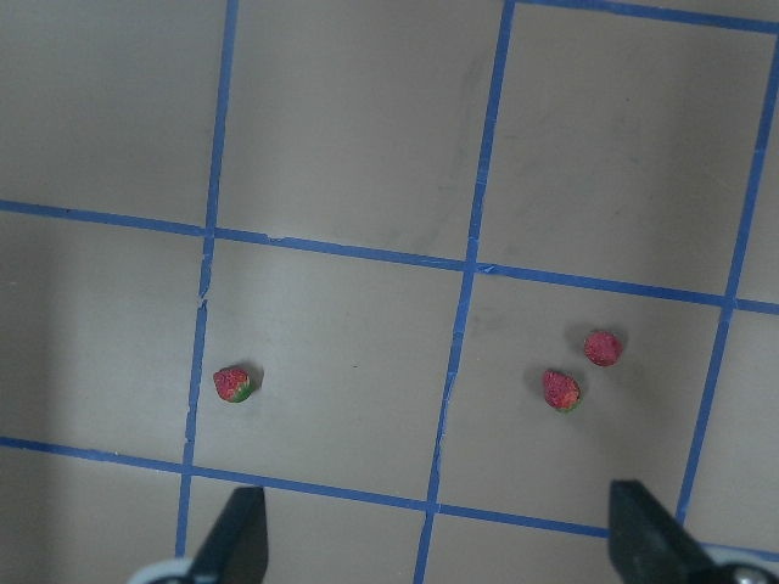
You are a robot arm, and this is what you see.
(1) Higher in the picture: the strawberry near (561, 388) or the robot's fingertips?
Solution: the strawberry near (561, 388)
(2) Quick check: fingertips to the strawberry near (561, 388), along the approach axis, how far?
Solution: approx. 13 in
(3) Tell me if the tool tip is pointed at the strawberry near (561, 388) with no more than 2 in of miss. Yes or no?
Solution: no
